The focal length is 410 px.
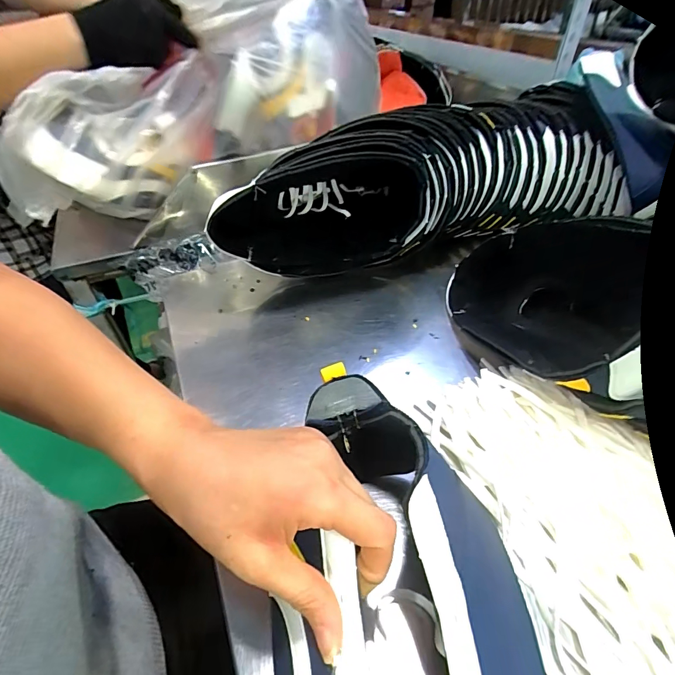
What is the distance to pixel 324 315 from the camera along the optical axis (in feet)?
1.537

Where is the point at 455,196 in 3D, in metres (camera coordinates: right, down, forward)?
(0.144, -0.172, 0.495)

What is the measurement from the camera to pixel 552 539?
27.6 centimetres

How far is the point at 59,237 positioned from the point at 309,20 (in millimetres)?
524

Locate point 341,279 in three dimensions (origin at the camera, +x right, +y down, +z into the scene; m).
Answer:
(0.005, -0.076, 0.529)

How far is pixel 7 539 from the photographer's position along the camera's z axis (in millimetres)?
152

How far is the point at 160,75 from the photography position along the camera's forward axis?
1.686 feet

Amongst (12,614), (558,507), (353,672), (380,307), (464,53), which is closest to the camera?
(12,614)

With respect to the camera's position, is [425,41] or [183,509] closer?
[183,509]

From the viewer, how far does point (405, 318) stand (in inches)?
18.28

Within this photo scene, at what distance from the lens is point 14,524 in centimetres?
15.8

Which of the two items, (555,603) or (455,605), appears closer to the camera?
(455,605)

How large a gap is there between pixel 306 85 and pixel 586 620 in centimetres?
63.1

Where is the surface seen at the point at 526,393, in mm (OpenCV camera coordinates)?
(163, 48, 352)

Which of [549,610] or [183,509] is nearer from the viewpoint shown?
[183,509]

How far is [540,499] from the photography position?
0.293m

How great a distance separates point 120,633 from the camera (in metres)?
0.283

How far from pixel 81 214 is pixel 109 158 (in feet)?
0.642

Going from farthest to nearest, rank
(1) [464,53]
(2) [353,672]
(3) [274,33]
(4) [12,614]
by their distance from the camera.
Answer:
(1) [464,53], (3) [274,33], (2) [353,672], (4) [12,614]

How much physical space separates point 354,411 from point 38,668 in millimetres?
196

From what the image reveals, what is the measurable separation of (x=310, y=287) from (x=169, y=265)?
0.210 meters

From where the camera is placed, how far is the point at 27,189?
20.01 inches

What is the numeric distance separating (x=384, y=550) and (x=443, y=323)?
300mm
